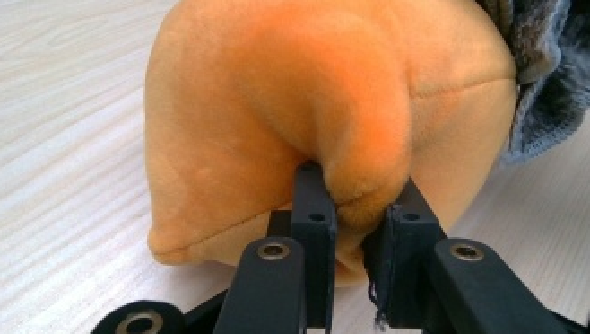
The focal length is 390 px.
### Is the grey fuzzy cloth near [580, 38] or is the surface at [212, 175] the farther one from the camera?
The more distant is the grey fuzzy cloth near [580, 38].

### The surface at [257, 185] and the surface at [74, 286]: which is further from the camera?
The surface at [74, 286] is farther.

### So how far away from us is the orange plush toy near [320, 92] in this picture?
It's roughly 8.3 cm from the lens.

### Depth estimate for the surface at [587, 291], please.
Maybe 16.8 cm.

### camera to the surface at [239, 184] distance pls
Roughly 10.5 cm.

